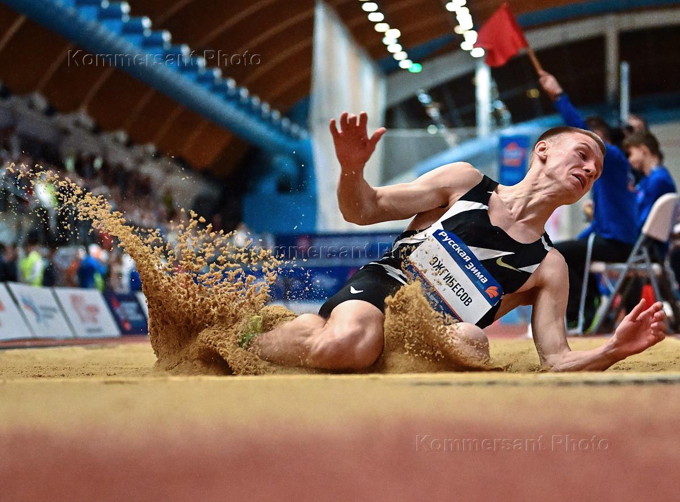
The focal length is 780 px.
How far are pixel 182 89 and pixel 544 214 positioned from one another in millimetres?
12326

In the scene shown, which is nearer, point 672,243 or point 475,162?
point 672,243

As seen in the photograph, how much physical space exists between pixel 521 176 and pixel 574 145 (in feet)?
23.6

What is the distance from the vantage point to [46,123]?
1341cm

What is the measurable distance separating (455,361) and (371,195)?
0.61 meters

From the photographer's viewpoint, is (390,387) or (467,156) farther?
(467,156)

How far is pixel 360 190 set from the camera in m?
2.49

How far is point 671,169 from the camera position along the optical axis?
38.1 feet

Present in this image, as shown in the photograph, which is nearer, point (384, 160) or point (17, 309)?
point (17, 309)

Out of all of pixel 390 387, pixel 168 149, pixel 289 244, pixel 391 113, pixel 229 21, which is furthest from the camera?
pixel 391 113

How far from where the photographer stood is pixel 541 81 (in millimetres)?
5191

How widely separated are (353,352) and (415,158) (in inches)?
430

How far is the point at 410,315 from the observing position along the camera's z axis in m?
2.33

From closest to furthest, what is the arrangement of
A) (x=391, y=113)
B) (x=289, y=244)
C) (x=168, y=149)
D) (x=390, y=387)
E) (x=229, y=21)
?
(x=390, y=387), (x=289, y=244), (x=229, y=21), (x=168, y=149), (x=391, y=113)

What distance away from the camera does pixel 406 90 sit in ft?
72.2

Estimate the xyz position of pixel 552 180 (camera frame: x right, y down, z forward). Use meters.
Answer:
(0.70, -0.23, 2.58)

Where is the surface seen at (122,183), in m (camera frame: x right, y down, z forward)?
(-3.82, -1.18, 13.69)

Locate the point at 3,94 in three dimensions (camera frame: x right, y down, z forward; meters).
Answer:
(-5.01, -2.32, 11.57)

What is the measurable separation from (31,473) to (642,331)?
160cm

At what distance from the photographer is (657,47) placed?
2108cm

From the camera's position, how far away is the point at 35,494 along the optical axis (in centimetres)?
159

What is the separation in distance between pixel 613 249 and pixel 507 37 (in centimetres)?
187

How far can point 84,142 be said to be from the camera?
14773 mm
